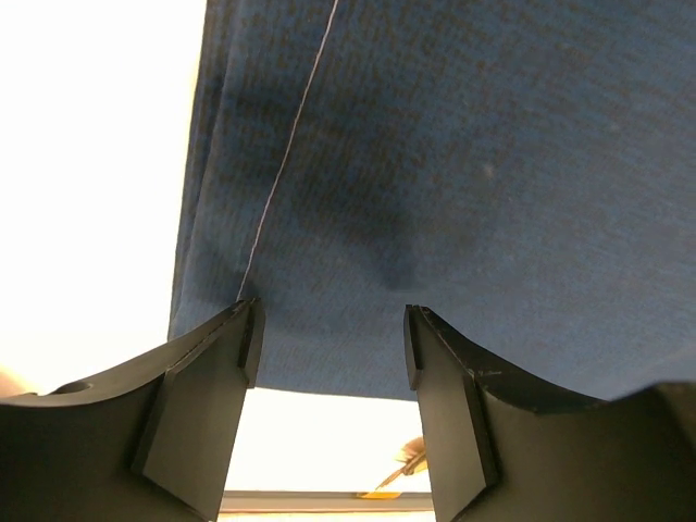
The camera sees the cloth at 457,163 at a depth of 12.5 centimetres.
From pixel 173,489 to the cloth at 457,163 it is 10.8 centimetres.
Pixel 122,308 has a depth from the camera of 16.2 centimetres.
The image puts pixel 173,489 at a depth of 8.4 centimetres.
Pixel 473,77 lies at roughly 10.6 centimetres from the camera.
